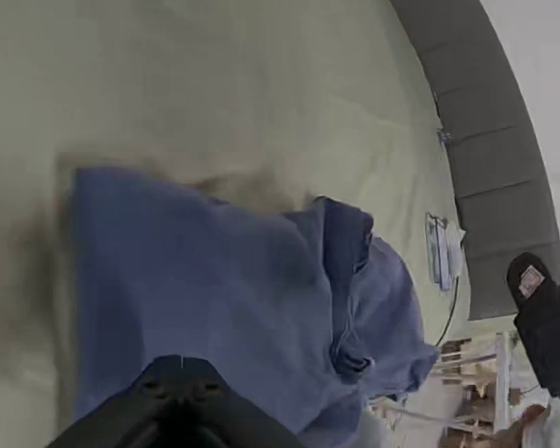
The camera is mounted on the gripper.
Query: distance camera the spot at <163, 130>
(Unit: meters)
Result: The spot at <163, 130> sits about 0.197 m away.
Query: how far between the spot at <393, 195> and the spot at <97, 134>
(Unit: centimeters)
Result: ~48.8 cm
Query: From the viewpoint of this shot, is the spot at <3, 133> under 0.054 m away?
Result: no
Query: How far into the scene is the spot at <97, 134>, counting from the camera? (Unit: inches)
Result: The depth is 6.3 in.
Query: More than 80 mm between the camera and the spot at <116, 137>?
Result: yes
